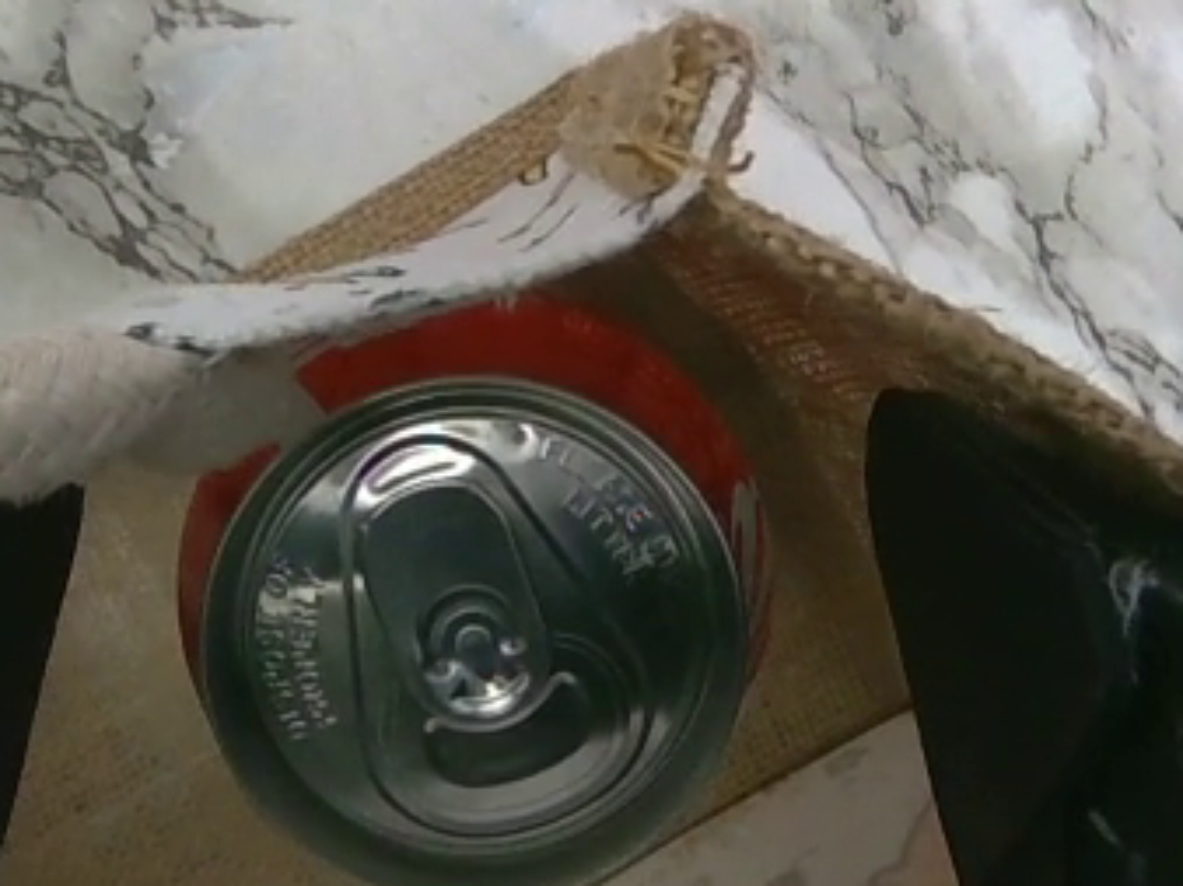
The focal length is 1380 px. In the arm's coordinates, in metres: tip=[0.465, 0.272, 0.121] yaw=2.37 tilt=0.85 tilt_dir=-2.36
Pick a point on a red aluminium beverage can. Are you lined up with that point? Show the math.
Red aluminium beverage can: at (470, 632)
Going straight down, the gripper lands at: (475, 413)
Offset right in the image ≈ 0.000 m
Offset up in the image ≈ -0.018 m
Image right, in the arm's axes = (cos(yaw), sin(yaw)) = (cos(2.37), sin(2.37)) = (-0.717, 0.697)
Image up, in the arm's axes = (-sin(yaw), cos(yaw)) = (-0.697, -0.717)
Move = offset right × image right + offset up × image up = 0.000 × (-0.717, 0.697) + (-0.018) × (-0.697, -0.717) = (0.013, 0.013) m
New position = tip + move = (0.465, 0.272) + (0.013, 0.013) = (0.478, 0.285) m
Length of the move = √(0.013² + 0.013²) = 0.018 m
Lined up (within 0.02 m)? 0.018 < 0.02, so yes
